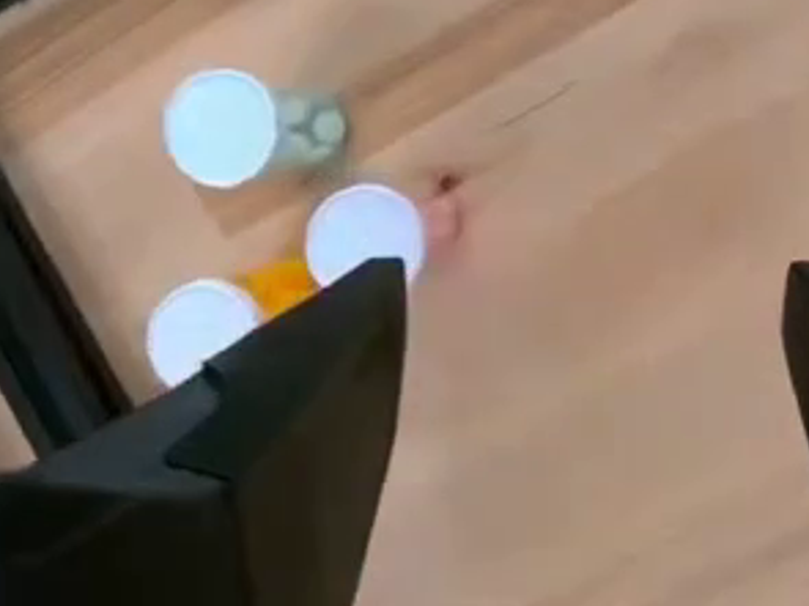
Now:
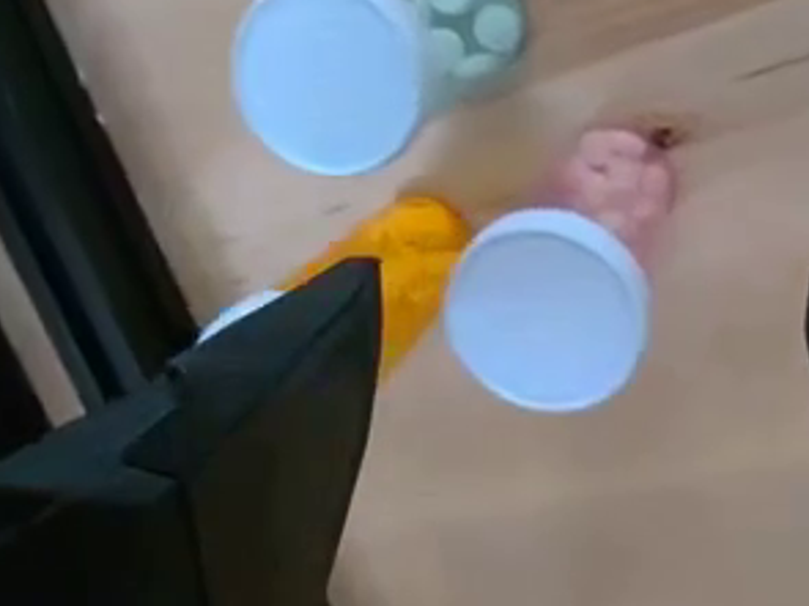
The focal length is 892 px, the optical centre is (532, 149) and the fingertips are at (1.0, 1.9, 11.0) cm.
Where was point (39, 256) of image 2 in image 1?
[7, 351]
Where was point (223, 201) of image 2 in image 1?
[145, 295]
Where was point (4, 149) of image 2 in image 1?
out of view
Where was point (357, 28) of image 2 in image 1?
[244, 99]
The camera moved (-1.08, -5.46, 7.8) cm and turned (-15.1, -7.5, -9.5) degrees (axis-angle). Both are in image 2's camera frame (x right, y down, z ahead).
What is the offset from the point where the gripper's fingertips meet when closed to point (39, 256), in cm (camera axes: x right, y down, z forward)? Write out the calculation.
Same point in image 1: (7, 351)
Lens distortion: small
Without the rotation = (7, 351) rotated by (15.1, 7.5, 9.5) degrees = (154, 35)
Shift in y = 35 - 256 = -221 px
Pixels from centre = 35 - 149 = -114 px
Depth = (focal length * move down - pixels from centre * move ahead) / shift = (892 * (-5.46) - (-114) * 7.8) / (-221) = (-4870.32 - (-889.2)) / (-221) = -3981.12 / (-221) = 18.0 cm
Right of the camera = (x - centre x) * depth / focal length = (39 - 532) * 18.0 / 892 = -9.9 cm
Down from the camera = (y - centre y) * depth / focal length = (256 - 149) * 18.0 / 892 = 2.2 cm
Offset = (right, down, depth) - fingertips = (-9.9, 2.2, 18.0) - (1.0, 1.9, 11.0) = (-10.9, 0.3, 7.0) cm
Would the fingertips close on that exact spot? no
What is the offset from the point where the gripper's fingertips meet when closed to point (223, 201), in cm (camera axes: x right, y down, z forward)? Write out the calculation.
Same point in image 1: (145, 295)
Lens distortion: small
Without the rotation = (145, 295) rotated by (15.1, 7.5, 9.5) degrees = (278, 4)
Shift in y = 4 - 201 = -197 px
Pixels from centre = 4 - 149 = -145 px
Depth = (focal length * move down - pixels from centre * move ahead) / shift = (892 * (-5.46) - (-145) * 7.8) / (-197) = (-4870.32 - (-1131)) / (-197) = -3739.32 / (-197) = 19.0 cm
Right of the camera = (x - centre x) * depth / focal length = (223 - 532) * 19.0 / 892 = -6.6 cm
Down from the camera = (y - centre y) * depth / focal length = (201 - 149) * 19.0 / 892 = 1.1 cm
Offset = (right, down, depth) - fingertips = (-6.6, 1.1, 19.0) - (1.0, 1.9, 11.0) = (-7.6, -0.8, 8.0) cm
Would the fingertips close on that exact spot? no
